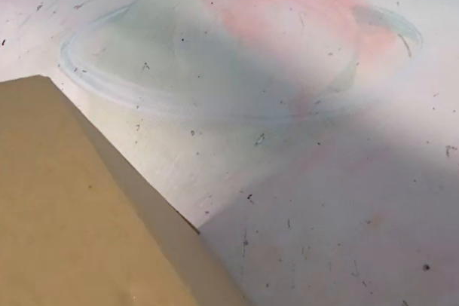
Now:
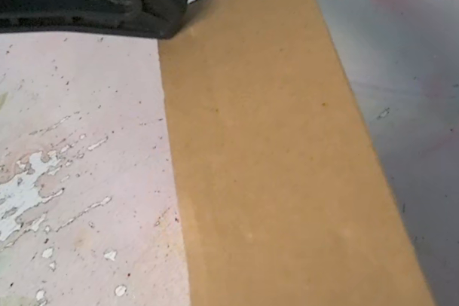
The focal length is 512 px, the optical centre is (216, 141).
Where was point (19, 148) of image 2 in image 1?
out of view
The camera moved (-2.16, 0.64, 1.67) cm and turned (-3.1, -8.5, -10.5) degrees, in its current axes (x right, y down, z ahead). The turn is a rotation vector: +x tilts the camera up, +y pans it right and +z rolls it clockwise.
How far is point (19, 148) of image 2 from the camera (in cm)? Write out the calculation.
In image 1: out of view, so can't triangulate
Depth by eye ~ 38.9 cm
